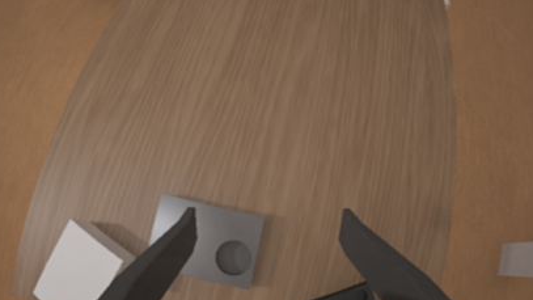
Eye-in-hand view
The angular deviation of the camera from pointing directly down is 16 deg.
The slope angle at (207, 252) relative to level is 1 deg.
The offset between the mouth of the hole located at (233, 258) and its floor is 21 millimetres.
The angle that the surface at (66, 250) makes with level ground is 0 deg.
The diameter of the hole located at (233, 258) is 46 millimetres.
